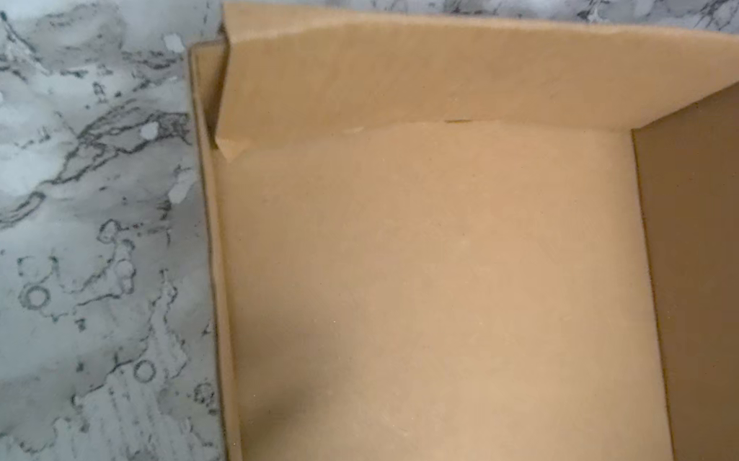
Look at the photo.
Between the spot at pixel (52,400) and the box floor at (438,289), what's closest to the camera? The spot at pixel (52,400).
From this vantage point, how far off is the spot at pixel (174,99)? 0.13 m.
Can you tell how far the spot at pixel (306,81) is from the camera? 0.10 m.
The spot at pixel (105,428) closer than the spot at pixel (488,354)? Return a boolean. True
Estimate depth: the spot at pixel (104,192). 0.12 m.
